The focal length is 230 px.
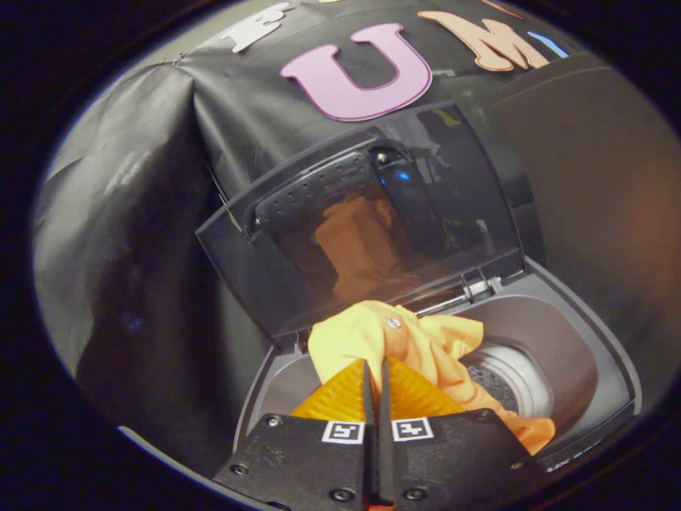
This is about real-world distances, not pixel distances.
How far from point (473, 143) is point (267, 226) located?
0.229 meters

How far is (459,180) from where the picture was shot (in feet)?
0.610

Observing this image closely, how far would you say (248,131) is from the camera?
0.435m

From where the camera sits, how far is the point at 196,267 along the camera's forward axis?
36.9cm

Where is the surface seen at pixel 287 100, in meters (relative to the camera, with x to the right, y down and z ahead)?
(-0.139, -0.398, 0.402)

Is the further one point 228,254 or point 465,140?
point 228,254

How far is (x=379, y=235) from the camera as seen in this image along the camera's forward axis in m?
0.222

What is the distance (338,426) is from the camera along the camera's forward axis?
5.9cm

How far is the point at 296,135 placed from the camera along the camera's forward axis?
0.436 metres

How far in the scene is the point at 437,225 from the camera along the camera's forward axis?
8.08 inches

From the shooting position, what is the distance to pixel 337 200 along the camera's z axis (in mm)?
213

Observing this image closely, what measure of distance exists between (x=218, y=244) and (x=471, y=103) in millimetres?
522

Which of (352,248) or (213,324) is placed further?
(213,324)

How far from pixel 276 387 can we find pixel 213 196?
1.451 feet

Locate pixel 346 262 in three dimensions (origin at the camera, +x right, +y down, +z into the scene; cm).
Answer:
(0.6, 0.8, 23.9)

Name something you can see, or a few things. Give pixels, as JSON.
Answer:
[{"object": "round steel drum", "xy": [511, 380]}]

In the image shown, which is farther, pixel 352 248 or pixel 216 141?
pixel 216 141

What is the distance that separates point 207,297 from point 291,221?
0.268 m
